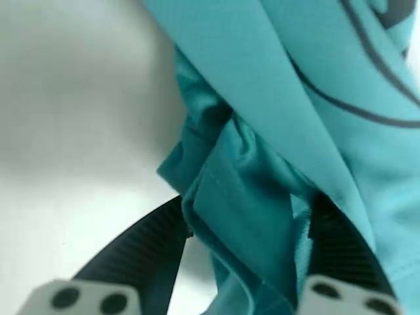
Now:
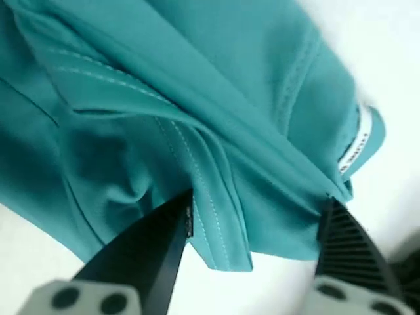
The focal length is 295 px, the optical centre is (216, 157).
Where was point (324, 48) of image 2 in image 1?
out of view
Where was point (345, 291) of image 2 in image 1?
on the gripper
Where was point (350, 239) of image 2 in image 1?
on the gripper
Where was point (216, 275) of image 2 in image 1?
out of view
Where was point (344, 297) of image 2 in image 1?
on the gripper
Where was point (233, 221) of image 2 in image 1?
out of view
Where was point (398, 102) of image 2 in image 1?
out of view
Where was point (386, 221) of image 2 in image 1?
out of view
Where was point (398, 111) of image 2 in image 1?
out of view
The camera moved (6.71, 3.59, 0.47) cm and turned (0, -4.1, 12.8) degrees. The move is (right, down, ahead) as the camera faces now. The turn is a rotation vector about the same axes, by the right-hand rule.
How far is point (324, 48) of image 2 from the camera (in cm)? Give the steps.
In image 1: out of view, so can't triangulate
Estimated depth ≈ 11.7 cm
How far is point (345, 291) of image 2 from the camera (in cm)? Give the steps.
In image 1: it moves with the camera, so can't triangulate
Estimated depth ≈ 7.3 cm
